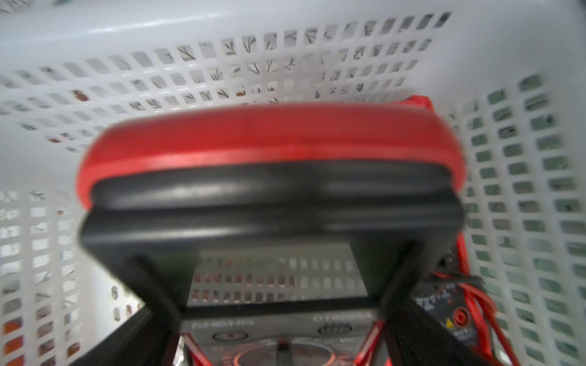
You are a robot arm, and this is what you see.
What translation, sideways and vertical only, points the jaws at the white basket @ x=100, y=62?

88 millimetres left / 91 millimetres up

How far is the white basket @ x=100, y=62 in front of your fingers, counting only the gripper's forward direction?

roughly 46 millimetres

